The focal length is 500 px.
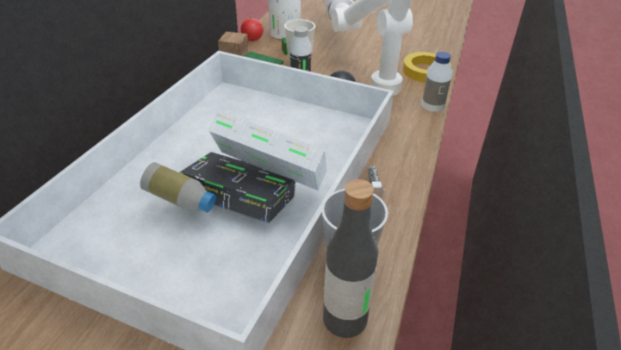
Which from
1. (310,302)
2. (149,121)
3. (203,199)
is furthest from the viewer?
(149,121)

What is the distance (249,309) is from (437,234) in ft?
4.120

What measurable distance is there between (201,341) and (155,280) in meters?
0.149

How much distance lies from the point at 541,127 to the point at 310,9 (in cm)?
85.0

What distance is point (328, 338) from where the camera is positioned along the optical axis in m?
0.644

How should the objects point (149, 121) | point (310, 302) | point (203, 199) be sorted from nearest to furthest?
point (310, 302) < point (203, 199) < point (149, 121)

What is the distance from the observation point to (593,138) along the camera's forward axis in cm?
228.5

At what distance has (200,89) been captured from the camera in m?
1.057

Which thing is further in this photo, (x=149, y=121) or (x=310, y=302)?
(x=149, y=121)

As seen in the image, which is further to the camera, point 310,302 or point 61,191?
point 61,191

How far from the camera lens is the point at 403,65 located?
46.94 inches

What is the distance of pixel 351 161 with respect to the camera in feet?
2.645

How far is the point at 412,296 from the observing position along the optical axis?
1.595 metres

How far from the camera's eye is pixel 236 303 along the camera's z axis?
678 mm

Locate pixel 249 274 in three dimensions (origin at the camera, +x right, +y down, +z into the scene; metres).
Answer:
(-0.088, 0.143, 0.717)

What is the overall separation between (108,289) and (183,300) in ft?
0.345

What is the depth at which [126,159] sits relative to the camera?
2.939 feet

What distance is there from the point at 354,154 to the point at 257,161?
0.160 meters

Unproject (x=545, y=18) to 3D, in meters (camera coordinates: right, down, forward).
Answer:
(0.513, -0.341, 1.078)

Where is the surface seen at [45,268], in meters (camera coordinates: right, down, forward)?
(-0.347, 0.122, 0.655)

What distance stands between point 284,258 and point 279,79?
46.2cm

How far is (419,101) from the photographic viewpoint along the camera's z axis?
1.094 metres
